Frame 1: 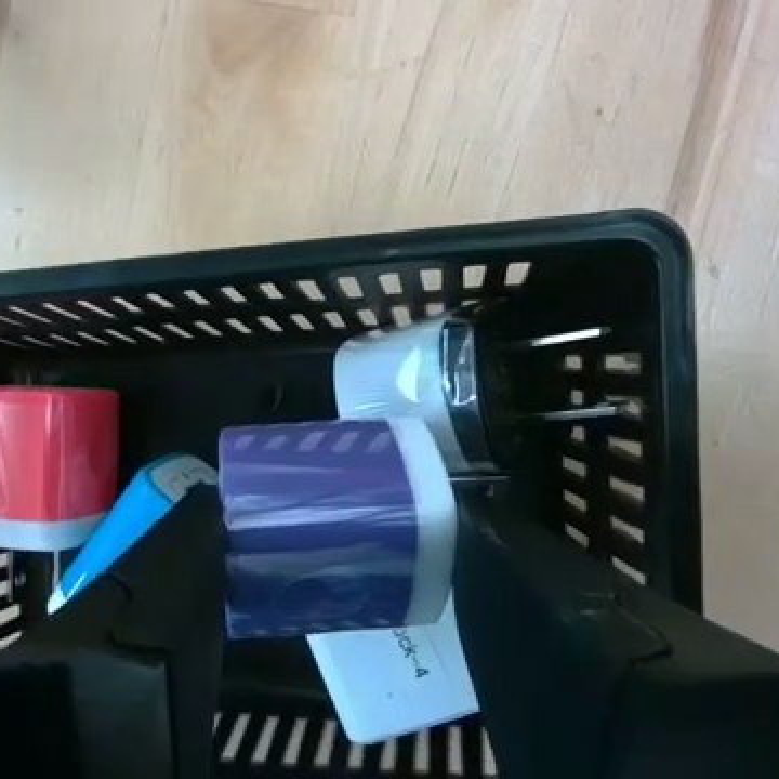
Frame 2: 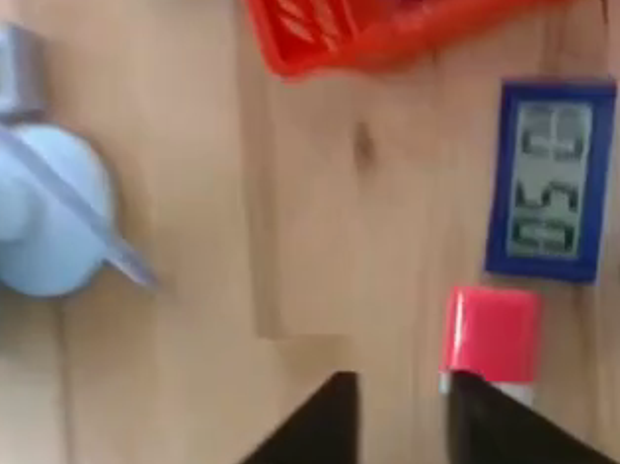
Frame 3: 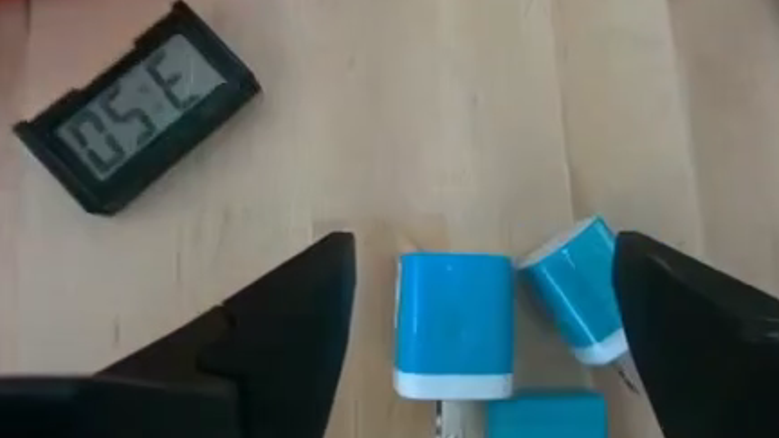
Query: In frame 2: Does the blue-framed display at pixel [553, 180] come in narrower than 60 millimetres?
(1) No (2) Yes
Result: 2
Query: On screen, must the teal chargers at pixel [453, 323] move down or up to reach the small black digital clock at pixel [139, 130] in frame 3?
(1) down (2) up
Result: 2
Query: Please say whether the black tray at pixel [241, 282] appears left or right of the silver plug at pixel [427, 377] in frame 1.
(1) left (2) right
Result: 1
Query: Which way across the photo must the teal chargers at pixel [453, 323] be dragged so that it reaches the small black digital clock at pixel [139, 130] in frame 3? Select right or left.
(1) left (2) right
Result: 1
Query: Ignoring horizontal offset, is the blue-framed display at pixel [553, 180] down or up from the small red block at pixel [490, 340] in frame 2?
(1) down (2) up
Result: 2
